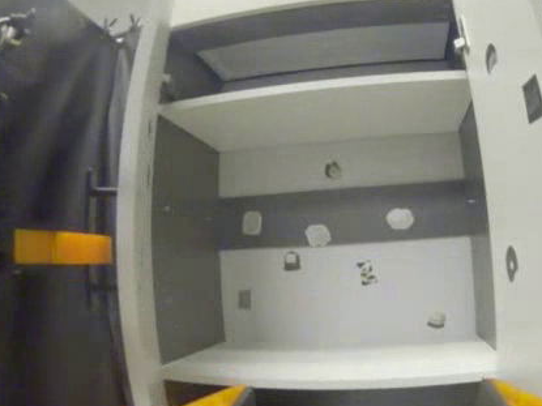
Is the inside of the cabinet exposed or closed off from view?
The cabinet is open, so its inside can be seen.

depth from camera for pixel column 510, row 236
0.353 meters

If I'm looking through this camera, how far away is pixel column 280, row 239?
0.760 meters

Pixel column 200, row 180: more than 1 meter from the lens or not? (yes/no)
No

For my depth test, please say which of the shelves located at column 320, row 109 and pixel column 31, row 131 is the farther object.
Pixel column 31, row 131

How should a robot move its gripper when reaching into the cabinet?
It should move in slowly between the shelves, keeping clear of the side walls and shelf edges.

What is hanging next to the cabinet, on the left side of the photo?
Dark fabric is hanging to the left of the cabinet.

